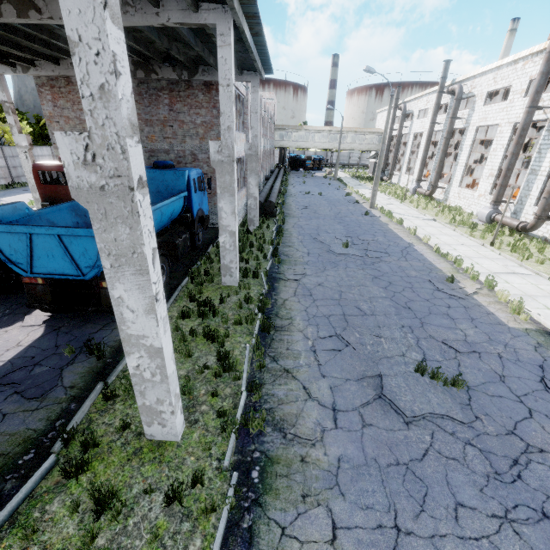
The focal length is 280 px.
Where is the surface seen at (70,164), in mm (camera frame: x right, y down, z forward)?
(-2208, -1194, 2975)

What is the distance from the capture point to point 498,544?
3.76 meters

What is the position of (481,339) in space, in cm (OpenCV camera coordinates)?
(594, 184, 790)

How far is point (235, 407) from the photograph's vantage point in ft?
18.2

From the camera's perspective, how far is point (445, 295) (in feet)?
33.6

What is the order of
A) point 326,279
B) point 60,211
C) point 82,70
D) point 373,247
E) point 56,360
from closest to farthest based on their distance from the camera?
1. point 82,70
2. point 56,360
3. point 60,211
4. point 326,279
5. point 373,247

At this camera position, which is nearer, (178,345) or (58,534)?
(58,534)

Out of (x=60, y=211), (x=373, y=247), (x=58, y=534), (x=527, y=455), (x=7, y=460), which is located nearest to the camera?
(x=58, y=534)

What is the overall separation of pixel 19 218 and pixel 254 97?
11391mm

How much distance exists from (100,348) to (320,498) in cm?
586

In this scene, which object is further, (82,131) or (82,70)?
(82,131)

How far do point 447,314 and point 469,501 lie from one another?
19.5 feet

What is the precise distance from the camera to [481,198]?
75.2 ft

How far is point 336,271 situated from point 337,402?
6.87 m

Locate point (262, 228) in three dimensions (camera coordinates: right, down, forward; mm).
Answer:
(-779, -2927, 17188)

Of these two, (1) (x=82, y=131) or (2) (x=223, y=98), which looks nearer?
(2) (x=223, y=98)

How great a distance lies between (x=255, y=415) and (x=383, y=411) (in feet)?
8.55

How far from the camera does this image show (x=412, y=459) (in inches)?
187

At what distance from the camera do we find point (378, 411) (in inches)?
221

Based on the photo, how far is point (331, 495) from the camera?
13.9ft

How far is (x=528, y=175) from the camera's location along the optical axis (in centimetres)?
1858

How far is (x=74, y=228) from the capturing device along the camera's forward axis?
6.19 meters

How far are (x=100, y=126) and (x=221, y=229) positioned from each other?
6620 millimetres
